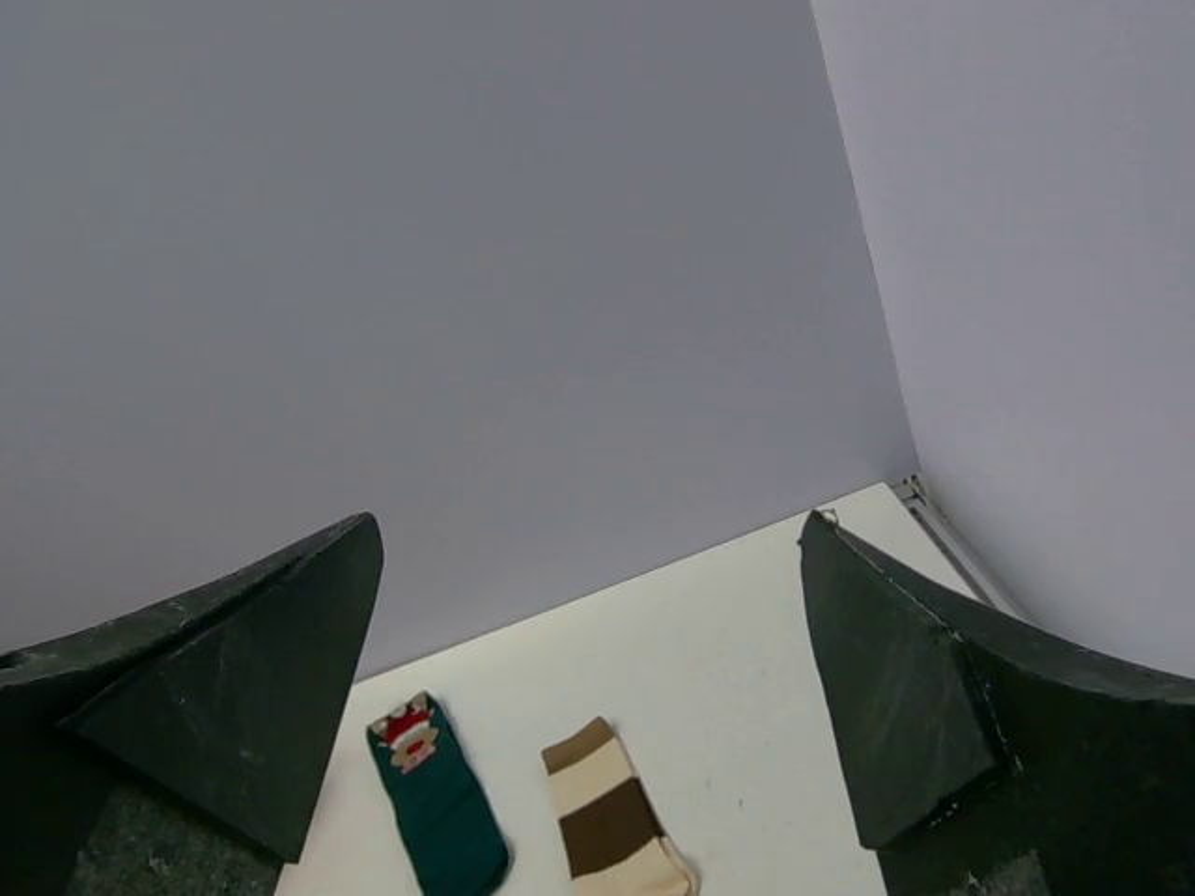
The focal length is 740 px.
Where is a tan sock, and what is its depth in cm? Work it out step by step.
Pixel: (620, 850)
Edge pixels: (566, 851), (648, 805)
Size in the image = sqrt((648 - 566)**2 + (851 - 805)**2) = 94 px
Actual size ~ 8.0 cm
Depth = focal length * actual size / size in the image = 740 * 8.0 / 94 = 63.0 cm
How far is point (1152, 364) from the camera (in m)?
0.387
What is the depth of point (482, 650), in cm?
88.8
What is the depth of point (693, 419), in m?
0.801
